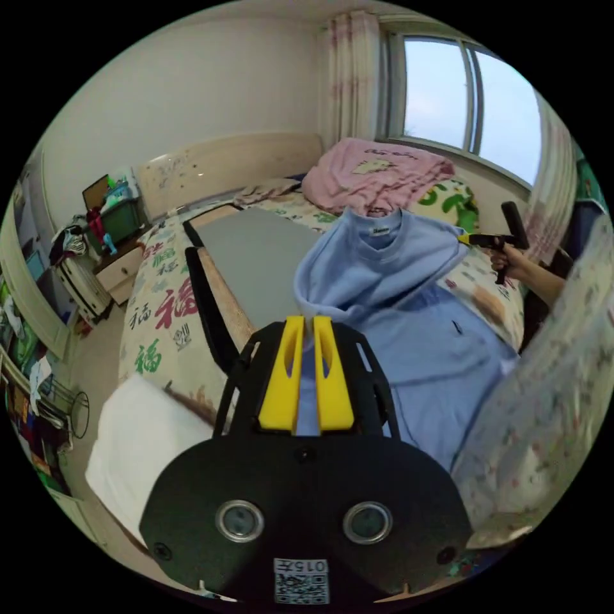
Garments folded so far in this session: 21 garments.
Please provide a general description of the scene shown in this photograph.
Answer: The photograph shows a bedroom through a fisheye lens, with a black gripper in the foreground. A light blue long-sleeved garment is spread on a bed beside a flat grey board, and a hand at the right holds another gripping device near it. A curtained window and a pale headboard are visible in the background.
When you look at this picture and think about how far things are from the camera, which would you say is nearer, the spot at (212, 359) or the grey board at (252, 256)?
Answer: The spot at (212, 359)
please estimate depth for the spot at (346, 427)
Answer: 5.9 cm
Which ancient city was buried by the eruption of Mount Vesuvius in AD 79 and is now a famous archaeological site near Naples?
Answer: Pompeii
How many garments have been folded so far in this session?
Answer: So far, 21 garments have been folded in this session.
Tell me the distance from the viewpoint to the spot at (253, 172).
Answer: 145.9 cm
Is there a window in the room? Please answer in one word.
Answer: Yes
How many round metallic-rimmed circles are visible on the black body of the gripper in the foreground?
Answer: There are two round metallic-rimmed circles on the black body of the gripper.
